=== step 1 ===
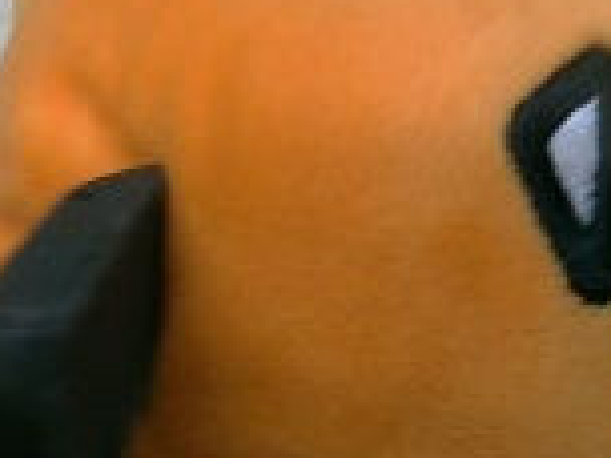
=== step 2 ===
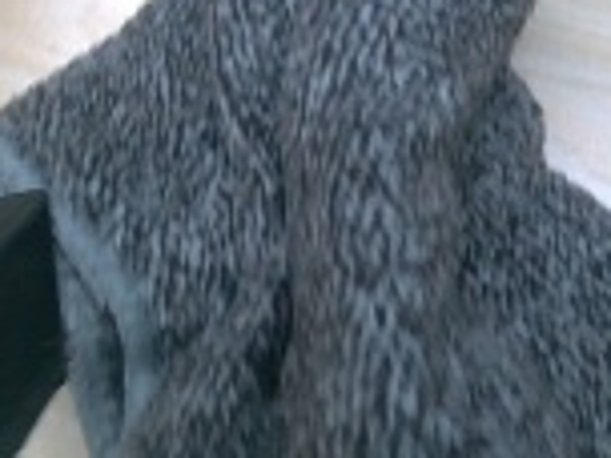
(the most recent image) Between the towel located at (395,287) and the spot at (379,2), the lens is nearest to the towel located at (395,287).
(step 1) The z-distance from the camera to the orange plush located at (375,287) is 85 millimetres.
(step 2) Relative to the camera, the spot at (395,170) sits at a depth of 102 millimetres.
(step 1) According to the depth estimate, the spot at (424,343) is 84 millimetres from the camera.
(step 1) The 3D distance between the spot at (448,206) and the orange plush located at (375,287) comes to 10 millimetres.
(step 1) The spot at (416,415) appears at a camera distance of 84 millimetres.
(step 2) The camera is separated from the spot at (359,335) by 92 millimetres.
